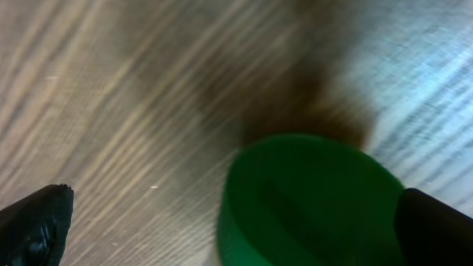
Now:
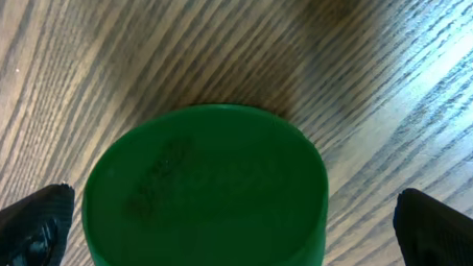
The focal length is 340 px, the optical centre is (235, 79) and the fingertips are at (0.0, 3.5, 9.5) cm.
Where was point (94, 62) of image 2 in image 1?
[124, 75]
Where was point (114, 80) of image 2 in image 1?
[139, 93]
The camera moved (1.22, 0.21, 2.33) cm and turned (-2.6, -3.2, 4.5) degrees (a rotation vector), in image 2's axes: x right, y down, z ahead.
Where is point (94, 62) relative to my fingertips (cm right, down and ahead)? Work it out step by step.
Match in image 1: (124, 75)
Lens distortion: small
Corrected for the turn = (124, 75) rotated by (2.6, 3.2, -4.5) degrees = (144, 68)
Parallax in x = 144 - 94 = 50 px
Pixels from centre = 144 - 235 = -91 px
Depth = (focal length · move right - pixels from centre · move ahead) / parallax = (340 · 1.22 - (-91) · 2.33) / 50 = (414.8 - (-212.03)) / 50 = 626.83 / 50 = 12.5 cm
Right of the camera = (x - centre x) · depth / focal length = (94 - 235) · 12.5 / 340 = -5.2 cm
Down from the camera = (y - centre y) · depth / focal length = (62 - 79) · 12.5 / 340 = -0.6 cm
Offset = (right, down, depth) - fingertips = (-5.2, -0.6, 12.5) - (0.0, 3.5, 9.5) = (-5.2, -4.1, 3.0) cm
Would closing now pinch that exact spot? no
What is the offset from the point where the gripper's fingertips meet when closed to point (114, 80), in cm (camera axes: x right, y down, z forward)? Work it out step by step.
Match in image 1: (139, 93)
Lens distortion: small
Corrected for the turn = (139, 93) rotated by (2.6, 3.2, -4.5) degrees = (160, 84)
Parallax in x = 160 - 114 = 46 px
Pixels from centre = 160 - 235 = -75 px
Depth = (focal length · move right - pixels from centre · move ahead) / parallax = (340 · 1.22 - (-75) · 2.33) / 46 = (414.8 - (-174.75)) / 46 = 589.55 / 46 = 12.8 cm
Right of the camera = (x - centre x) · depth / focal length = (114 - 235) · 12.8 / 340 = -4.6 cm
Down from the camera = (y - centre y) · depth / focal length = (80 - 79) · 12.8 / 340 = 0.0 cm
Offset = (right, down, depth) - fingertips = (-4.6, 0.0, 12.8) - (0.0, 3.5, 9.5) = (-4.6, -3.5, 3.3) cm
Would closing now pinch that exact spot? no
